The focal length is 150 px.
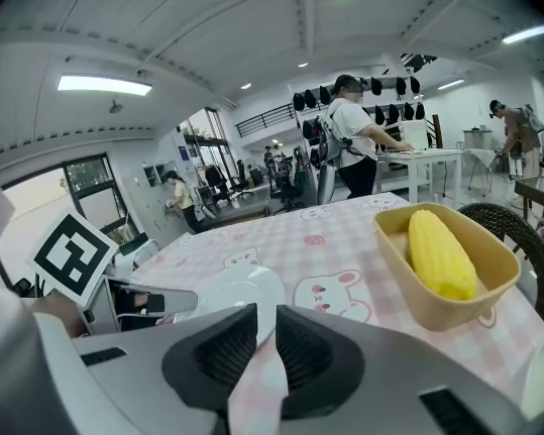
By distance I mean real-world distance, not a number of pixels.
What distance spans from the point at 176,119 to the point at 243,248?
4.094 meters

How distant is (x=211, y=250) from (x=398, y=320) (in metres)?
0.377

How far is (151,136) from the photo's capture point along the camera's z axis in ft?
9.519

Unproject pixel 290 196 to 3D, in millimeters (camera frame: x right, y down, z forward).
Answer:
(326, -381, 2726)

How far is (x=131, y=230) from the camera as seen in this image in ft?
8.049

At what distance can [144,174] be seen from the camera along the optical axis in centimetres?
242.6

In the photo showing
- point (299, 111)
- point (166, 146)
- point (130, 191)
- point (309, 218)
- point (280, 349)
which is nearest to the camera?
point (280, 349)

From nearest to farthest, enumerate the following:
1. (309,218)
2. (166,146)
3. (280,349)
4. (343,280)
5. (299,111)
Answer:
(280,349), (343,280), (309,218), (299,111), (166,146)

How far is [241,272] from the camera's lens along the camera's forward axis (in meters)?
0.229

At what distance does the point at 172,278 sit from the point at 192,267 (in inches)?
2.04

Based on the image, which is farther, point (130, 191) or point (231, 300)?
point (130, 191)

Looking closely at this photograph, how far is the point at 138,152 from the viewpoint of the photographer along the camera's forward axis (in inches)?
102.44

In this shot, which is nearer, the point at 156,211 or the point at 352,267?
the point at 352,267

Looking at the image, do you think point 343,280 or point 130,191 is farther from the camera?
point 130,191

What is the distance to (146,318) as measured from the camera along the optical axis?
10.9 cm

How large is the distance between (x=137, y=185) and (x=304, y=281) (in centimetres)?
335.1

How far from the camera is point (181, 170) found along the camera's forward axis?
360.5 centimetres

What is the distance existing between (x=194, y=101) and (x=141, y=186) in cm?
199.4

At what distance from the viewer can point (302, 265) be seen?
210 millimetres

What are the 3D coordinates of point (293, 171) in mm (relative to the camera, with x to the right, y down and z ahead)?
(365, -801, 2584)

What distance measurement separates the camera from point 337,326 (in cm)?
6.5

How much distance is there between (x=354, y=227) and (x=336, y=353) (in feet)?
0.814

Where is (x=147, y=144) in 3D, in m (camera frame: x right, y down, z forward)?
(-2.873, -1.770, 2.822)
